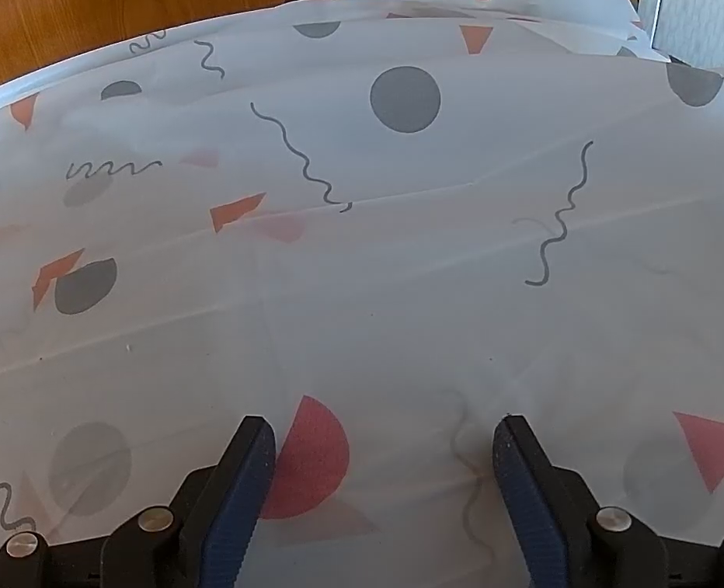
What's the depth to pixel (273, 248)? Roughly 6.9 inches from the viewpoint.
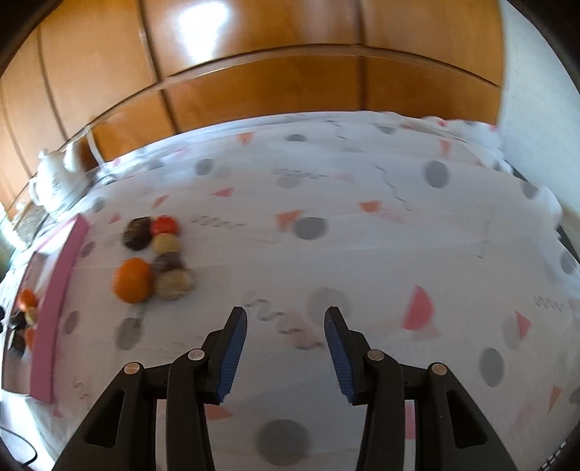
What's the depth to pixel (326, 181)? Roughly 9.7 inches from the viewpoint.
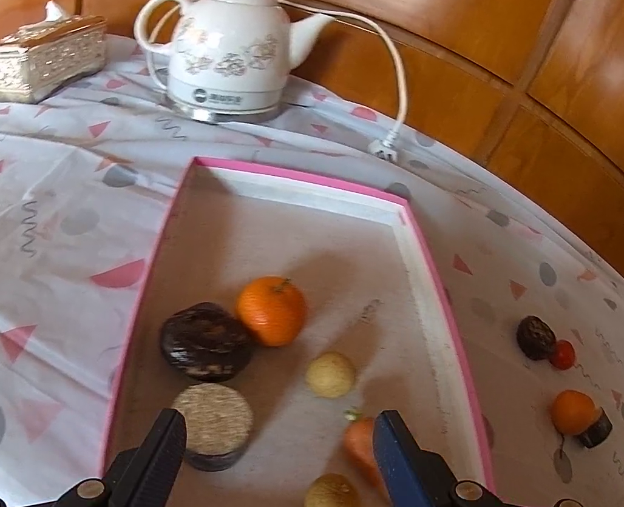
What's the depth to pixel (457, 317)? Roughly 11.2 inches from the viewpoint.
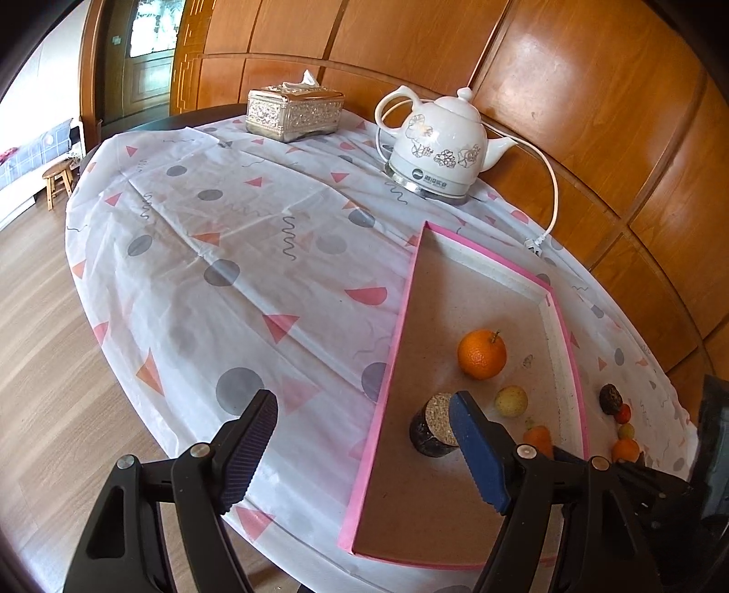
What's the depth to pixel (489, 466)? Roughly 2.8 inches from the viewpoint.
